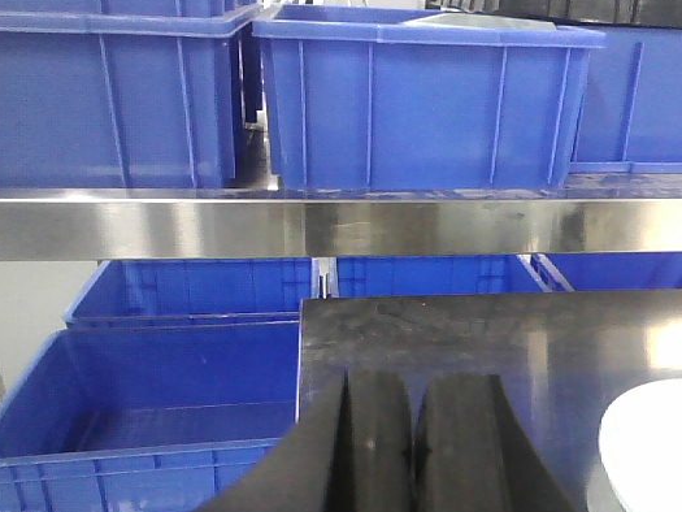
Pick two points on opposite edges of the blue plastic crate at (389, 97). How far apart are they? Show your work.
Real size ≈ 32.1 cm
Endpoints: (267, 96), (580, 100)
Size in the image = √((580 − 267)² + (100 − 96)²) = 313 px
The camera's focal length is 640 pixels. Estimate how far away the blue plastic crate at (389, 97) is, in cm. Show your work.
Depth = focal length × real size ÷ size in the image = 640 × 32.1 ÷ 313 = 65.6 cm
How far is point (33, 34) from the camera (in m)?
0.556
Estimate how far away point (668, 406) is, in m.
0.485
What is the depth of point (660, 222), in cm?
65.7
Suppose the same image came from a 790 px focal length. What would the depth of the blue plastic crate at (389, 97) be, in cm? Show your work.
Depth = focal length × real size ÷ size in the image = 790 × 32.1 ÷ 313 = 81.0 cm
